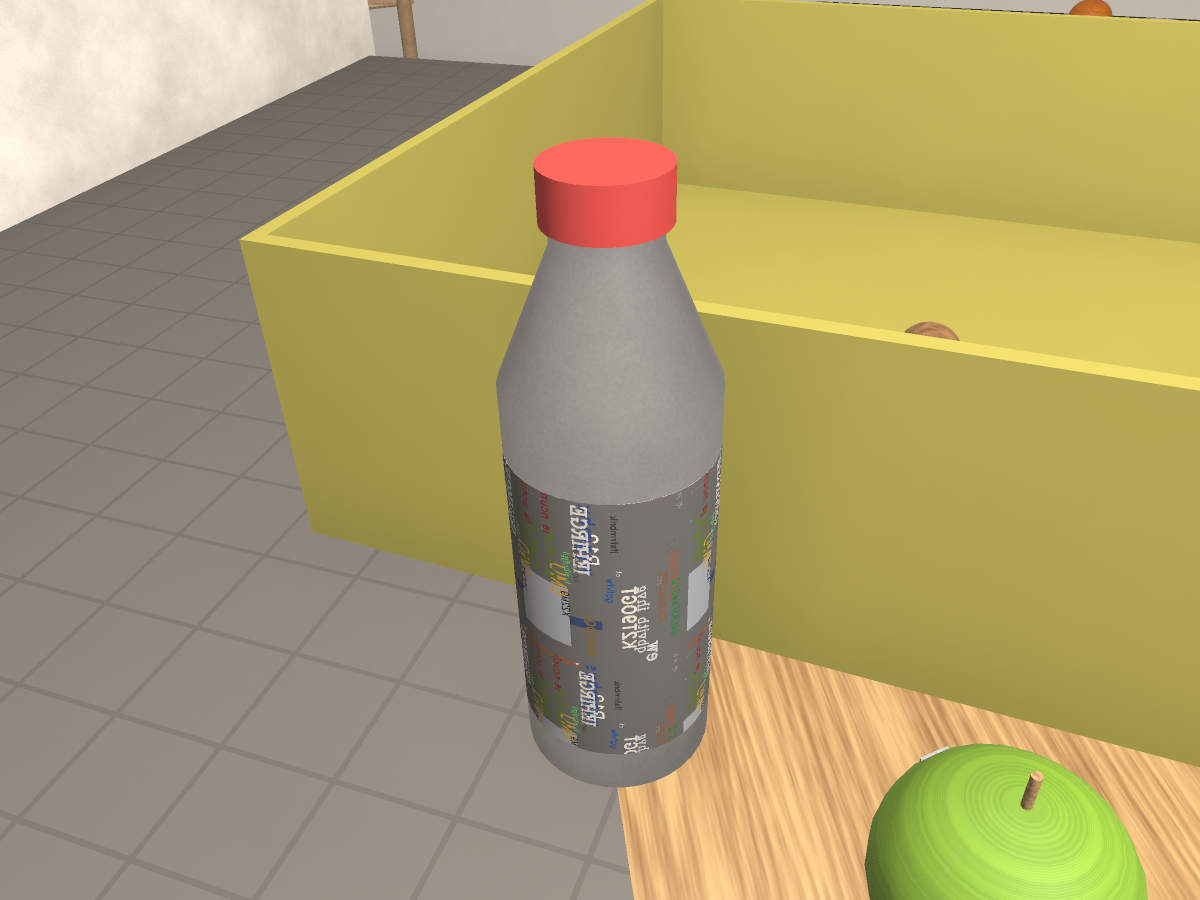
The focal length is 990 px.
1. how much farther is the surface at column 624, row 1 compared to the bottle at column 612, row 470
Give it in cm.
344.4
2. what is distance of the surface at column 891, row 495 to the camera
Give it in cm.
27.2
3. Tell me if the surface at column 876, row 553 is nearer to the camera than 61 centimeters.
yes
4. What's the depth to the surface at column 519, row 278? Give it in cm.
28.3
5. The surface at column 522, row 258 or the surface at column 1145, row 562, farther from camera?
surface at column 522, row 258
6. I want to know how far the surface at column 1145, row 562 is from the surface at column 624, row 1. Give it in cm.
380.6
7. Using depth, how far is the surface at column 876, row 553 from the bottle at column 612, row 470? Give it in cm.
10.5
